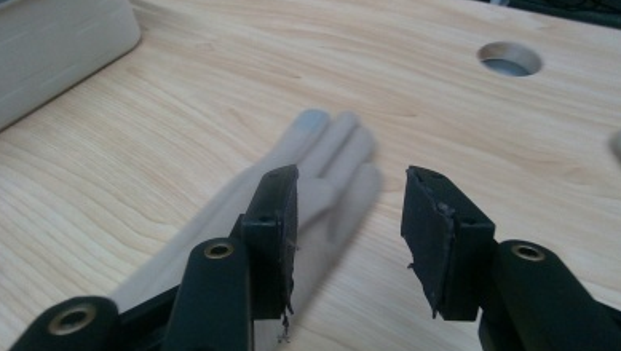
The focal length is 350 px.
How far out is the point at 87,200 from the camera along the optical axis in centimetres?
21.7

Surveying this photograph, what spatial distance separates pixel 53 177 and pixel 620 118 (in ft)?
1.260

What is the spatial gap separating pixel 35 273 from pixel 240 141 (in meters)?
0.137

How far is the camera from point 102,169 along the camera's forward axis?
0.760ft

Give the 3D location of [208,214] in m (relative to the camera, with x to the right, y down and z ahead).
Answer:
(-0.060, 0.023, 0.204)

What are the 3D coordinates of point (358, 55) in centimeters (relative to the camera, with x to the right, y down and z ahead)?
(4.1, -10.3, 29.7)

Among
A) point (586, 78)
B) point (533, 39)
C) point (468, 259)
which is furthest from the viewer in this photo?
point (533, 39)

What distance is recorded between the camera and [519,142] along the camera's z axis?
0.737ft

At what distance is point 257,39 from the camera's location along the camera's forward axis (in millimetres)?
322

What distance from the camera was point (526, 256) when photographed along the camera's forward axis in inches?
2.73

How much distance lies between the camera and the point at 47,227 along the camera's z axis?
20.5 centimetres

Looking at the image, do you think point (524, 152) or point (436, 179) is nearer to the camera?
point (436, 179)

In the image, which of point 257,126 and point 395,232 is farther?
point 257,126

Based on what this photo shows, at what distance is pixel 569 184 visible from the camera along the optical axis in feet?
0.663

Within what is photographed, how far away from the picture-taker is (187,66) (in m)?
0.300

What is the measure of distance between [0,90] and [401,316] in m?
0.302

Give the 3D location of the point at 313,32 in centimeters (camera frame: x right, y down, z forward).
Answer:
(0.3, -13.3, 32.4)

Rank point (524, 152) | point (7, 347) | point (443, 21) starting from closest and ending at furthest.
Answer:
1. point (7, 347)
2. point (524, 152)
3. point (443, 21)

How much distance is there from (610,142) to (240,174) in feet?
0.788

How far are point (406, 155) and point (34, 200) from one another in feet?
0.780

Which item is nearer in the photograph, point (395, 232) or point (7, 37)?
point (395, 232)

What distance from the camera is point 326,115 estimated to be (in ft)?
0.772

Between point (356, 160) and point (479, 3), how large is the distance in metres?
0.246
